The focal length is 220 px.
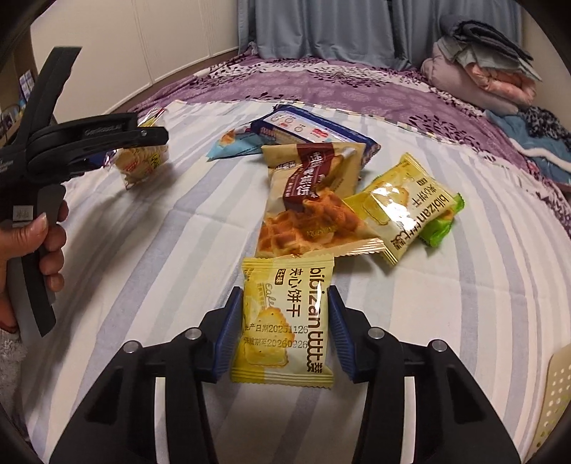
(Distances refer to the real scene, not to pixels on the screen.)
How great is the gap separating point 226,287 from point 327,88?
736 mm

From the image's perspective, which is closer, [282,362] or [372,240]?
[282,362]

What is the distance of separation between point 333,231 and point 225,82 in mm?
938

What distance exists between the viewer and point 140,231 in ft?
0.559

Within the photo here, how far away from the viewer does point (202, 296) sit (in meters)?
0.133

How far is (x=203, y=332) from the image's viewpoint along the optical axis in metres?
0.076

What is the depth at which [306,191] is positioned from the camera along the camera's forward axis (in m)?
0.124

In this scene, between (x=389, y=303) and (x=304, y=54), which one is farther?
(x=304, y=54)

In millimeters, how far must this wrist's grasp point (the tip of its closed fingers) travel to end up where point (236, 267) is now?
41

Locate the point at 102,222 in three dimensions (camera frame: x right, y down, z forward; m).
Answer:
(-0.204, -0.014, 0.183)

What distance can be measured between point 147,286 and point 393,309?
17.0cm

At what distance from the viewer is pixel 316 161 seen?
0.143m

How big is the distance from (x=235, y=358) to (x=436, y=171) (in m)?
0.283

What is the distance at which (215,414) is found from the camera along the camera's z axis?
0.086 m

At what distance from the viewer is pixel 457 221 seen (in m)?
0.159

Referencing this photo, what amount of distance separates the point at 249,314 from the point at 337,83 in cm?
83.6

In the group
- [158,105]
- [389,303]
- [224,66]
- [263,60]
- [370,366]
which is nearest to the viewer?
[370,366]

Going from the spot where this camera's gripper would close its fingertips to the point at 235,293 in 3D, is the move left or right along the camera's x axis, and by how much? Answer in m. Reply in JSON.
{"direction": "left", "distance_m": 0.027}

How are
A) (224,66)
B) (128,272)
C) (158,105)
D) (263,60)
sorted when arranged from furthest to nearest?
1. (263,60)
2. (224,66)
3. (158,105)
4. (128,272)

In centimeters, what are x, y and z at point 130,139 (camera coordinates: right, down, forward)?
(-10.9, -6.8, 11.5)

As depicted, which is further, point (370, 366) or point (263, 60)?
point (263, 60)

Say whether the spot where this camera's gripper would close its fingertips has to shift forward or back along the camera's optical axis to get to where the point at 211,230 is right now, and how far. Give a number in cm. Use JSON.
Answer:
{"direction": "forward", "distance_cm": 3.7}

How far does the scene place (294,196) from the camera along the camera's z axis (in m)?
0.125

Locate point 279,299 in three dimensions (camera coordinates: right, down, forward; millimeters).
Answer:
(-3, 34, 114)

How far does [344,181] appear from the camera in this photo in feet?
0.470

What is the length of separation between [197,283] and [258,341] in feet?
0.199

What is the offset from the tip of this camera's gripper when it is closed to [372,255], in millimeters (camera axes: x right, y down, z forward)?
(59, -23, 14)
